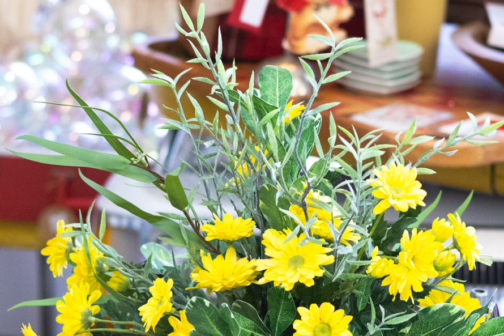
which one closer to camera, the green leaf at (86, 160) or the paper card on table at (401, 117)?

green leaf

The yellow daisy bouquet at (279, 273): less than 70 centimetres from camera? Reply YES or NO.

NO

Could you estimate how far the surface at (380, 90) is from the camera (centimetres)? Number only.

203.7

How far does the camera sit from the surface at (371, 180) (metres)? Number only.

0.946

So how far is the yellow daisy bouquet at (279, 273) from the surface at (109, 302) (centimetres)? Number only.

18.6

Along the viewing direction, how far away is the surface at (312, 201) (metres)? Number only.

0.931

